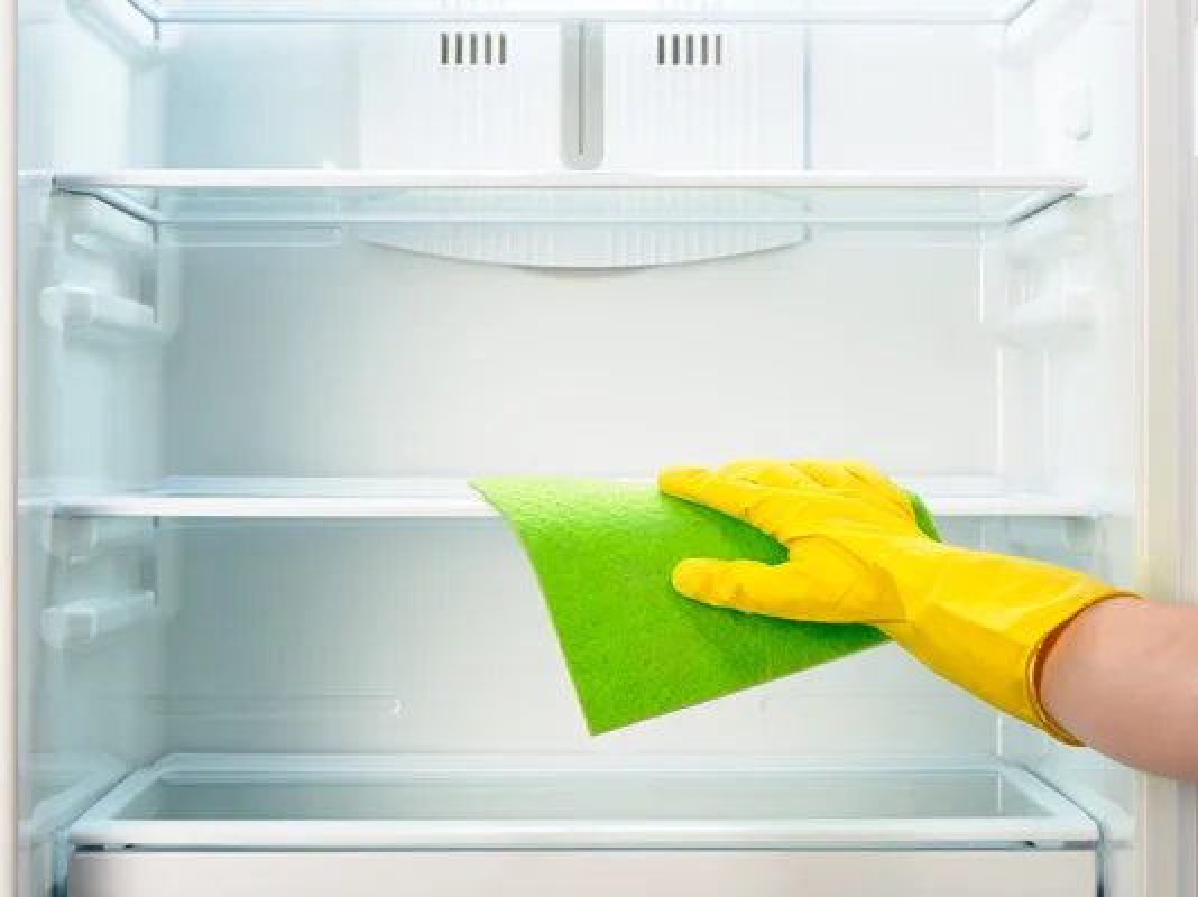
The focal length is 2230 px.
Estimate depth: the green cleaning cloth. Answer: approximately 102.6 centimeters
Report the depth value at the yellow rubber glove. Answer: approximately 101.8 centimeters
